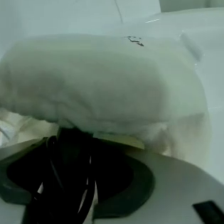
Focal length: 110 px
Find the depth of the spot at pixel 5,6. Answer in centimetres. 11.5
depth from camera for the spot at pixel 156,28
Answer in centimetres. 19.7
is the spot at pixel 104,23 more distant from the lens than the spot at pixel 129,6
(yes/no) yes
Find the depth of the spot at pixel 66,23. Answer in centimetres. 20.4
